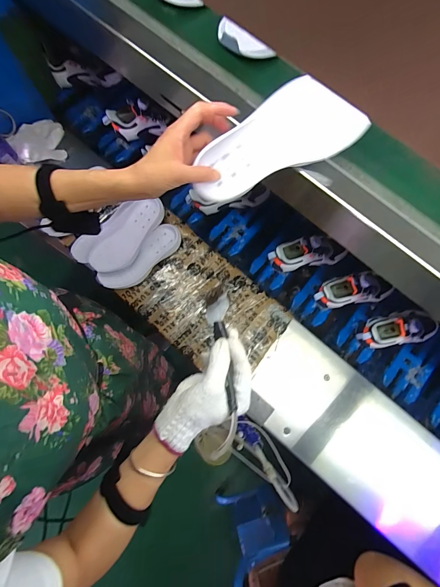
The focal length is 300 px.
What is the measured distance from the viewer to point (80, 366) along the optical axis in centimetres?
32.2

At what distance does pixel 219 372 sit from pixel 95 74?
0.94 metres

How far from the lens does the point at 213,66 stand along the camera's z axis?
431 mm

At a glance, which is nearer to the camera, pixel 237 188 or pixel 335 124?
pixel 335 124

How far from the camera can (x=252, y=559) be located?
2.692ft

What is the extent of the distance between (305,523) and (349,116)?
1.14 metres

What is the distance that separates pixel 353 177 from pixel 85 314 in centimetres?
44.1

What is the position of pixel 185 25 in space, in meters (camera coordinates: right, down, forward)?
(-0.051, -0.395, 0.448)

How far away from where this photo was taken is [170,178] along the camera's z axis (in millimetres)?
368

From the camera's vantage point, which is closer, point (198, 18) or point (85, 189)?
point (85, 189)

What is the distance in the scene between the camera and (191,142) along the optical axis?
40.6 cm

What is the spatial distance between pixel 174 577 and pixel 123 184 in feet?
5.37

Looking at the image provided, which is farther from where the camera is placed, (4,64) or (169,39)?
(4,64)

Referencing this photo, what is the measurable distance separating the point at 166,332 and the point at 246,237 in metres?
0.32

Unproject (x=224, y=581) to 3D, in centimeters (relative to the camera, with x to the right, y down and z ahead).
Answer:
(1.8, 117.9, 124.2)

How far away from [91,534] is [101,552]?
22mm

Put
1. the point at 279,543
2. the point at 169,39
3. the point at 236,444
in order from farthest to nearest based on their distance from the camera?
the point at 279,543
the point at 236,444
the point at 169,39

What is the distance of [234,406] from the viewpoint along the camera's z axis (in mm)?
375

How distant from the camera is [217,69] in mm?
428

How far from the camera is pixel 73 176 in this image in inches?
15.43

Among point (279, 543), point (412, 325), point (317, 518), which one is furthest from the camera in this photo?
point (317, 518)

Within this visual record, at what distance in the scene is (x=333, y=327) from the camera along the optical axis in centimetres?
93.6

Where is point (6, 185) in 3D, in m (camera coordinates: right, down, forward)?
(-0.272, -0.137, 0.386)
